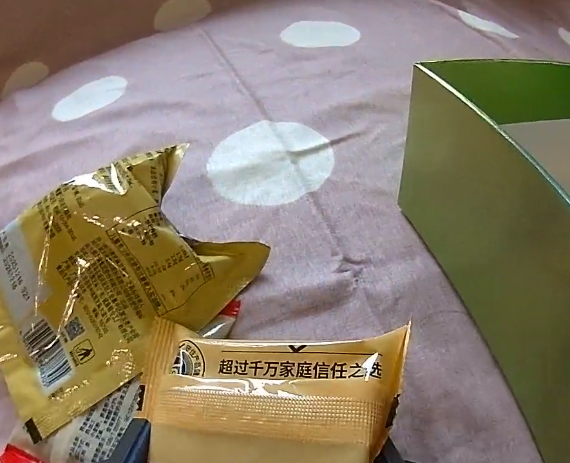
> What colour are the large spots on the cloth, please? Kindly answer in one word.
White
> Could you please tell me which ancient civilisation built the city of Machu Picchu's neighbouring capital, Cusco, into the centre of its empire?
The Inca made Cusco the centre of their empire.
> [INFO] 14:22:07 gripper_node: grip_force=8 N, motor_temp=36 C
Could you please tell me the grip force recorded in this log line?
The recorded grip force is 8 N.
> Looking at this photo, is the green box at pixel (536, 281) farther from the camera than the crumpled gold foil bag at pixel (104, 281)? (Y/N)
N.
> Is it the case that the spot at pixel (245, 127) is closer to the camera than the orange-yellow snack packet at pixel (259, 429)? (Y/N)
N.
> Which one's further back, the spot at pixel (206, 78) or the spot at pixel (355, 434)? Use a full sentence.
Between the spot at pixel (206, 78) and the spot at pixel (355, 434), the one lying at greater depth is the spot at pixel (206, 78).
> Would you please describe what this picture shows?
Several packets with Chinese text, mostly gold and yellow, lie on a spotted pinkish cloth near a green box, with one packet close to the dark gripper tips at the bottom edge.
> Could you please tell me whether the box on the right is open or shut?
It is open.
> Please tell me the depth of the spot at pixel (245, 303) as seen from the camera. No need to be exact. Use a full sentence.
The camera is separated from the spot at pixel (245, 303) by 15 cm.
